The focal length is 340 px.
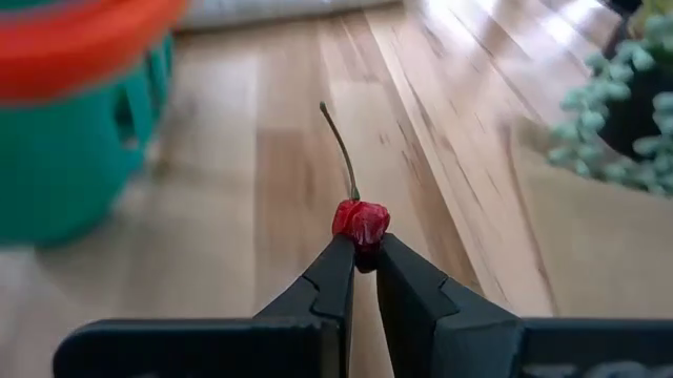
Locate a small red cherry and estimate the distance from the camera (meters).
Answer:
(361, 219), 0.104 meters

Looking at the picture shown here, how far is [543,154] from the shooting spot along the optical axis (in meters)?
0.19

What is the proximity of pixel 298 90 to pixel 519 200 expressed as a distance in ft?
0.45

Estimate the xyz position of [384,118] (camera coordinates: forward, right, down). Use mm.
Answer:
(198, 26, -43)

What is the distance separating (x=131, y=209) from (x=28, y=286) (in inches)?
1.54

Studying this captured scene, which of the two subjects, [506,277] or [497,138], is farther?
[497,138]

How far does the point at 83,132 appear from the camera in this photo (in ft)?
0.31

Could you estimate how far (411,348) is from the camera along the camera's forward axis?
7.1cm

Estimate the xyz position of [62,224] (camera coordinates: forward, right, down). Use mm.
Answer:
(109, -89, 10)

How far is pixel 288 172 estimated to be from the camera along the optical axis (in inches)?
6.30

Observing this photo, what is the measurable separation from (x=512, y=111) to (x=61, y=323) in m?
0.25

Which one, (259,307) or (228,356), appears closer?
(228,356)

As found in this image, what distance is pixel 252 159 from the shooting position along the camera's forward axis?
0.16 m

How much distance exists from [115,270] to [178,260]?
21 mm

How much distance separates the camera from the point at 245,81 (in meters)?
0.20

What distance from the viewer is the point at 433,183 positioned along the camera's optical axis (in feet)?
0.56

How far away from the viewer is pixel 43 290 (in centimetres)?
11.1

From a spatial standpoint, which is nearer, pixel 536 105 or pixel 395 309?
pixel 395 309
